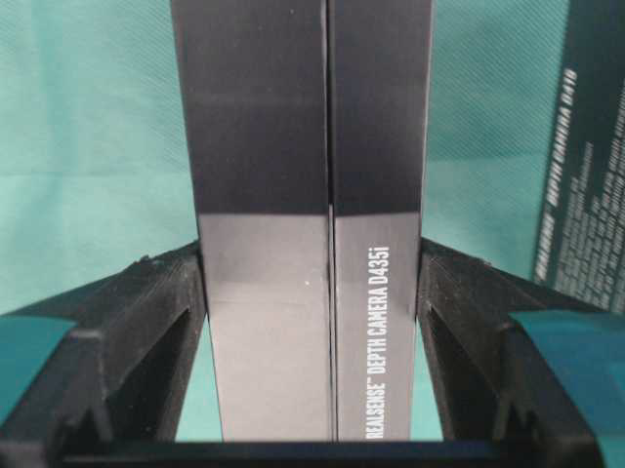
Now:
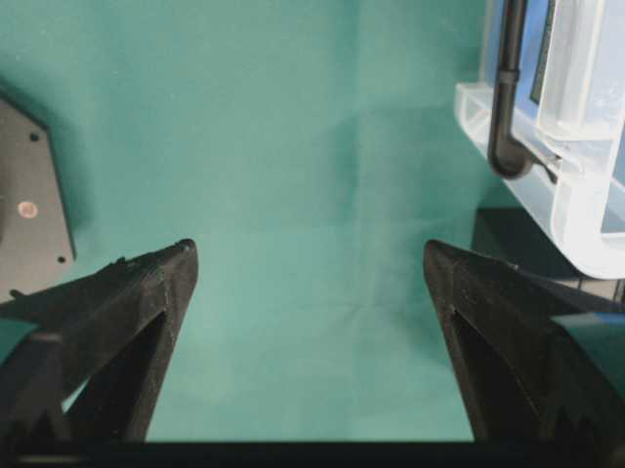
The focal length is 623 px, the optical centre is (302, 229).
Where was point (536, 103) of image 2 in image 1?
out of view
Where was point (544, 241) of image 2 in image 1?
out of view
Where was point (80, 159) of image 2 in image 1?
out of view
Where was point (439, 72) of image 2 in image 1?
out of view
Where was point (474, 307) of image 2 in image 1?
on the gripper
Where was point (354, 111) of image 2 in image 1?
out of view
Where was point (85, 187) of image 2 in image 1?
out of view
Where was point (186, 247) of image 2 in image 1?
on the gripper
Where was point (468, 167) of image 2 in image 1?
out of view
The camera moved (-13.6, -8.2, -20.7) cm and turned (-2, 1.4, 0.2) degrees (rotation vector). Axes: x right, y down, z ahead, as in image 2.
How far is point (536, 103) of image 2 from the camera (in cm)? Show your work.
In image 1: out of view, so can't triangulate
Depth ~ 28.5 cm
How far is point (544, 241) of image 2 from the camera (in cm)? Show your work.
In image 1: out of view, so can't triangulate
Depth ~ 37.1 cm
